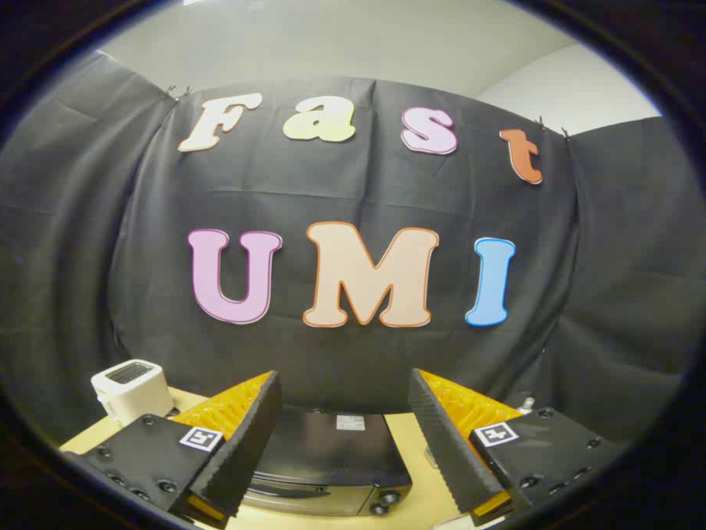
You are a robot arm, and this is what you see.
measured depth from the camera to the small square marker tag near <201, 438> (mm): 53
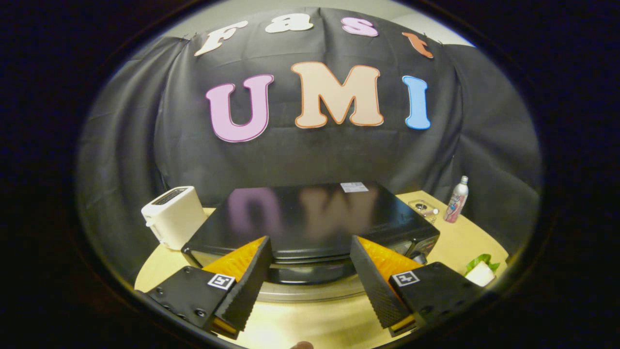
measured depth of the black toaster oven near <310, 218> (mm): 208
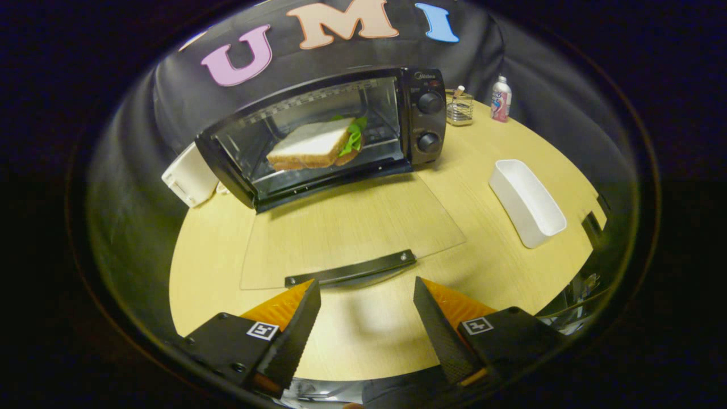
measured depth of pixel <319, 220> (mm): 272
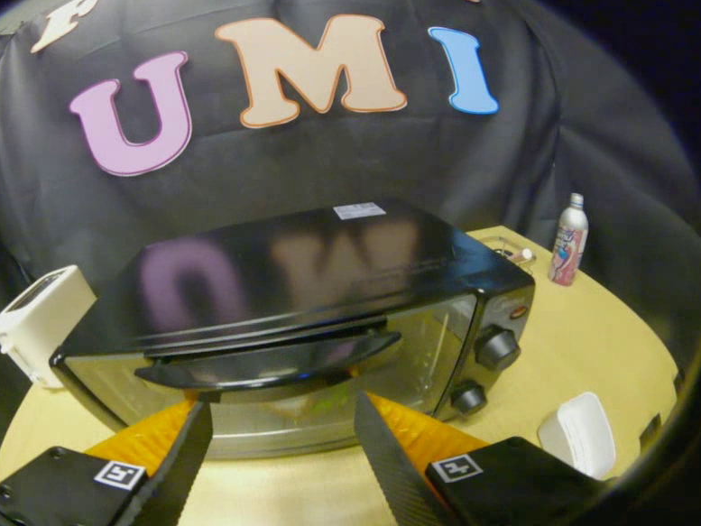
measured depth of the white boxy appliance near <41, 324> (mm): 238
